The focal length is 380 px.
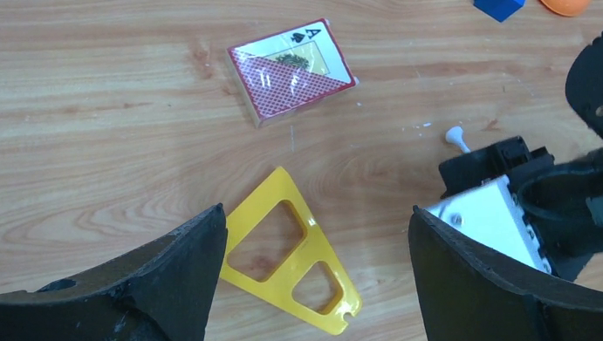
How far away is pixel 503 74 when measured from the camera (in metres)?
0.385

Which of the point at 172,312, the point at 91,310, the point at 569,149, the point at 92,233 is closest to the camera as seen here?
the point at 91,310

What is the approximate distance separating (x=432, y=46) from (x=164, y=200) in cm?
28.8

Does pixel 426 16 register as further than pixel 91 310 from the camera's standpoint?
Yes

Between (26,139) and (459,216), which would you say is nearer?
(459,216)

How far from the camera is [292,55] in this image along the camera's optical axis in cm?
31.1

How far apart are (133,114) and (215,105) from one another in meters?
0.061

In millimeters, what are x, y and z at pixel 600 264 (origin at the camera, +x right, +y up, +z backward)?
(312, -98, -373)

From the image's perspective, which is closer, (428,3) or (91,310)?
(91,310)

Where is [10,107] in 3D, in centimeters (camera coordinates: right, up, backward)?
(-20.6, 4.5, -27.6)

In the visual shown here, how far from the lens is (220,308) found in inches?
11.16

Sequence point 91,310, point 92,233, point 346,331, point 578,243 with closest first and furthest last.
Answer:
point 91,310, point 578,243, point 92,233, point 346,331

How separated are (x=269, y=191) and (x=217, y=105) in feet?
0.272

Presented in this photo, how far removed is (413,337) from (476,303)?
0.851 feet

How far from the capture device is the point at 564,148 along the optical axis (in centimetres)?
38.8

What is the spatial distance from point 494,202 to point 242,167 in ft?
0.626

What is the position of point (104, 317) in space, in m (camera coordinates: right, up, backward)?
(-0.034, -0.025, -0.066)

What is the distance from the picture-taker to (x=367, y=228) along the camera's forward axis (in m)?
0.321

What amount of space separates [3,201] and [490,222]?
0.307m

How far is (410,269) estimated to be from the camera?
324mm

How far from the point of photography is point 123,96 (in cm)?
29.5

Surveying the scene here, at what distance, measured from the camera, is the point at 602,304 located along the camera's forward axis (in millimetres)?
62

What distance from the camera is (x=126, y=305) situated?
7.4 cm
